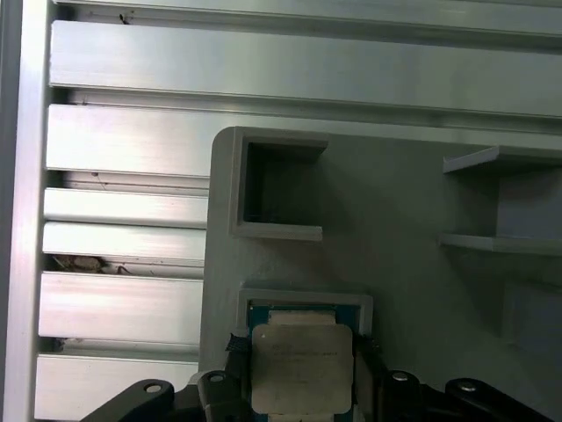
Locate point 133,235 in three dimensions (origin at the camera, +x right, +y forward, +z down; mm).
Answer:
(-70, 165, 9)

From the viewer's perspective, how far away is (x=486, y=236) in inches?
6.32

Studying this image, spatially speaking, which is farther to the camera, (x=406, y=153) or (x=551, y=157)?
(x=406, y=153)

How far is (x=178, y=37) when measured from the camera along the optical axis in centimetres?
16.4

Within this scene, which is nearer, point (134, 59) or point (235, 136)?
point (235, 136)

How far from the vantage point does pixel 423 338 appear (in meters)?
0.161

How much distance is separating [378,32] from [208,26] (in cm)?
8.2

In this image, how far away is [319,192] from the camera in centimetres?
15.9

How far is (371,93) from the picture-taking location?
166mm

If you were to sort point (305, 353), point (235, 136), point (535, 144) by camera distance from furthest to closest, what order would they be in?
point (535, 144)
point (305, 353)
point (235, 136)

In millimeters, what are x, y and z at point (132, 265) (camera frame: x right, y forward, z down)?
(-71, 166, 24)

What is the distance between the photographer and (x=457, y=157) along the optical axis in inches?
6.09

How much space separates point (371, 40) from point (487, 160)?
0.269ft

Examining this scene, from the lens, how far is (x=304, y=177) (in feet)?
0.522

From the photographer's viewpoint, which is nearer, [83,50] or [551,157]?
[551,157]

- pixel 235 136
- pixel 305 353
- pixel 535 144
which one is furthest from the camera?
pixel 535 144

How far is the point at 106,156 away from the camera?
16.4 centimetres

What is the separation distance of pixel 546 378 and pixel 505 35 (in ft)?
0.543

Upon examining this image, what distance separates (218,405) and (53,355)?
115 millimetres

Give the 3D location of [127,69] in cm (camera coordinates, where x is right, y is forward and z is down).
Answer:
(-7.2, 16.4, -7.0)

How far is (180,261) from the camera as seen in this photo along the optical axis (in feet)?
0.542

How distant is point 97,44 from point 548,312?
9.04 inches

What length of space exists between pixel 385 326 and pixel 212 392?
0.294 feet
